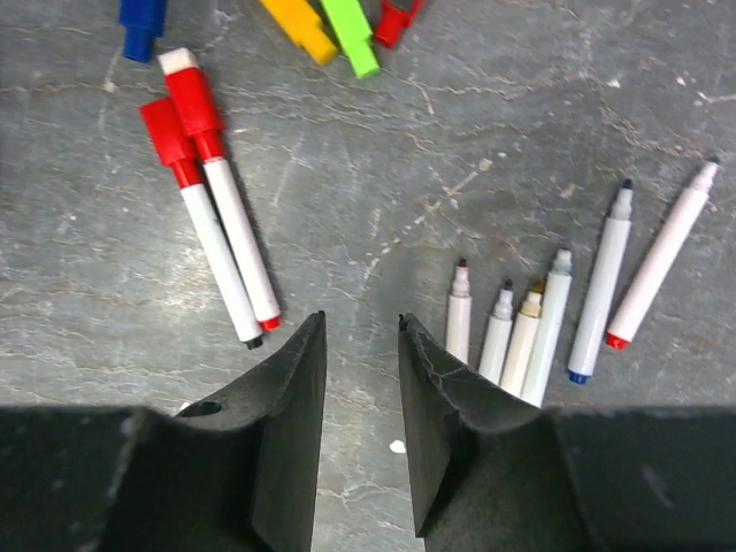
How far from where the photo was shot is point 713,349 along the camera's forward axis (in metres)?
0.196

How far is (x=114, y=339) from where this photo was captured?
0.196 metres

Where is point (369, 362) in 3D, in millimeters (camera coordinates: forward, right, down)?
(198, 1, 38)

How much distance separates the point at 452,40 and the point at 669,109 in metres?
0.092

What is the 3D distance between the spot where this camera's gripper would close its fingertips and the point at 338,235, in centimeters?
5.3

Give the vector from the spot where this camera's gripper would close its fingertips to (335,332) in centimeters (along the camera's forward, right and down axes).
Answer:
(4.6, -1.2, 0.7)

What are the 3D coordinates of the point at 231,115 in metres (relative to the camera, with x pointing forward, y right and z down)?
(0.180, -0.055, -0.065)

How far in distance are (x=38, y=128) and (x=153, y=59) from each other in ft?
0.183

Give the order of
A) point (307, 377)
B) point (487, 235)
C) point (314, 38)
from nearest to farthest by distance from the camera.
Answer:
point (307, 377), point (314, 38), point (487, 235)

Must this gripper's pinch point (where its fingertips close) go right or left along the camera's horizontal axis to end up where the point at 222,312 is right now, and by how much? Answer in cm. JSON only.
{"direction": "left", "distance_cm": 6.1}

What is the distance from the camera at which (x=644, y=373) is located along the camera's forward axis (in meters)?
0.198

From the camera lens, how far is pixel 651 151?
18.2 cm

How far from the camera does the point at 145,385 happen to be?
20.0 cm

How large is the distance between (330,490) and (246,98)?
17.6cm

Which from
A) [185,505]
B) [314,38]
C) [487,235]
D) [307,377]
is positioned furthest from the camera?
[487,235]

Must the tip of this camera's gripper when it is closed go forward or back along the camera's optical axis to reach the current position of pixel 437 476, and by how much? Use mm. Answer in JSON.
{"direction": "back", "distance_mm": 81}

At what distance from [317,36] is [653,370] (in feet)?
0.652

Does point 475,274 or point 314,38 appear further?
point 475,274

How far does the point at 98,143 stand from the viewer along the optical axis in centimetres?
18.2

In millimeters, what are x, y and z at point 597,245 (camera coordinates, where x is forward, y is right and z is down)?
(188, 97, -13)

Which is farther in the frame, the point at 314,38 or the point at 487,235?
the point at 487,235

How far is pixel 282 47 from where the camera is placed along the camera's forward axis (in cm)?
17.6

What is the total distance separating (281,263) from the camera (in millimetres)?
190

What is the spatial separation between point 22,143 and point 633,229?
256 millimetres

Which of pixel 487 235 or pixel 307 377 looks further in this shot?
pixel 487 235

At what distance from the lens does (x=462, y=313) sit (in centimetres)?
18.7

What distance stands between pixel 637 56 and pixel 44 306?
0.879 ft
